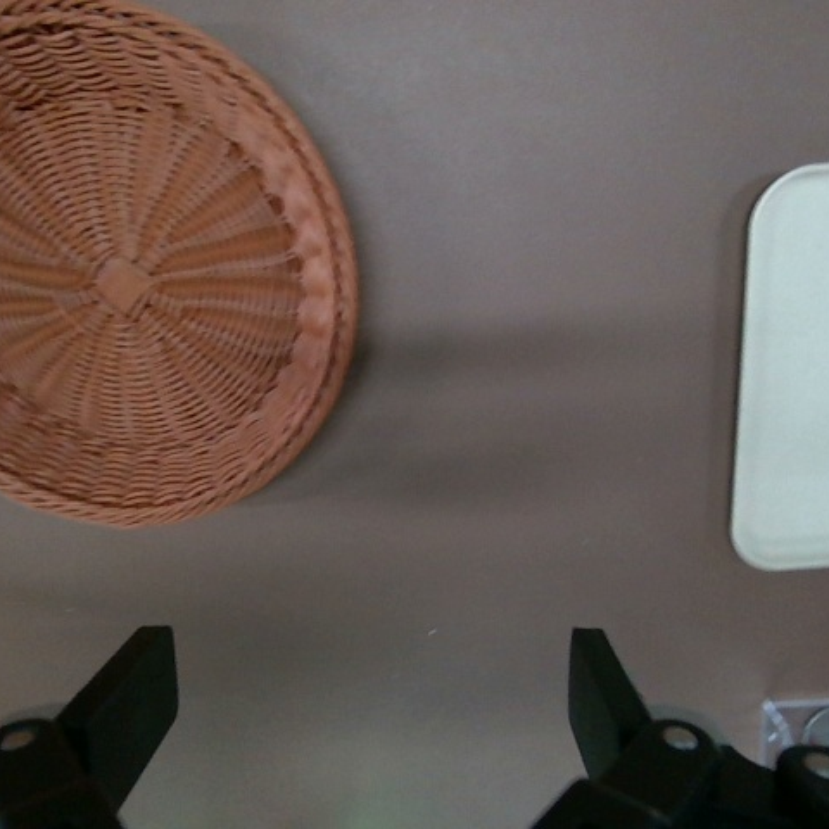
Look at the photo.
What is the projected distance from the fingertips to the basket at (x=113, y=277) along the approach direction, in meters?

Estimated 0.269 meters.

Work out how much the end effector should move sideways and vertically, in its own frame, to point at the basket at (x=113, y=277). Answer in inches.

You'd move 7.1 inches left and 3.9 inches up.

